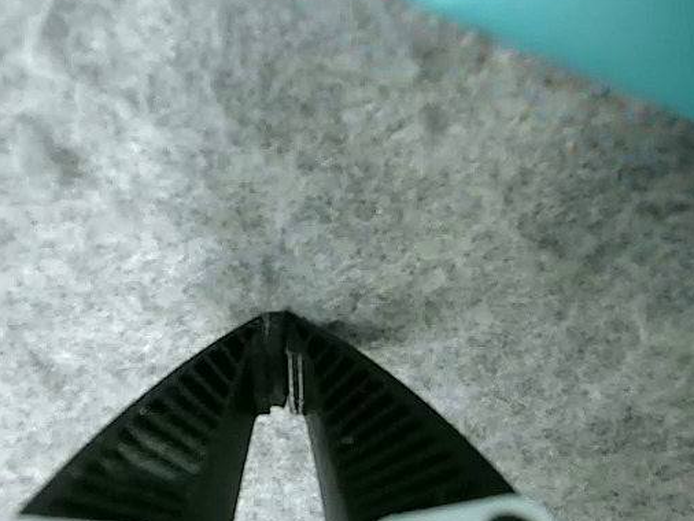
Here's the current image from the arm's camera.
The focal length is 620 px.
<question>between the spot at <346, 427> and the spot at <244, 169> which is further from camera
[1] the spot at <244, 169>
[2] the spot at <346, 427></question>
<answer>1</answer>
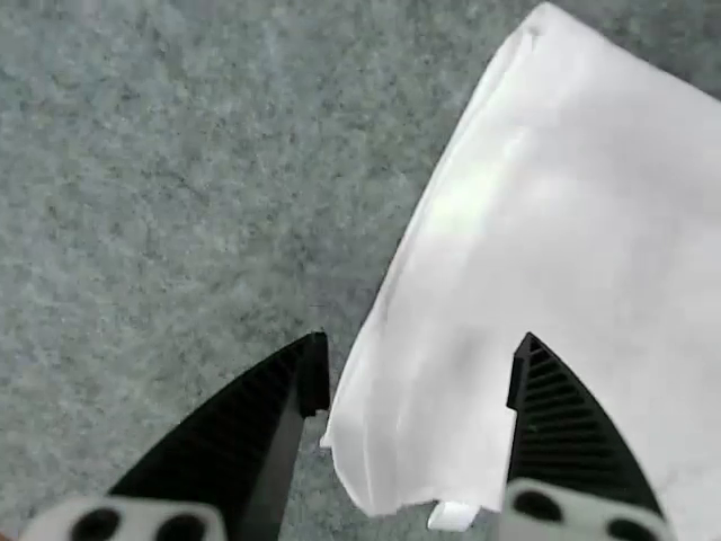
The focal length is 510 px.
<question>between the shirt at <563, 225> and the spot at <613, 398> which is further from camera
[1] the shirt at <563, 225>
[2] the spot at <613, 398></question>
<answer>2</answer>
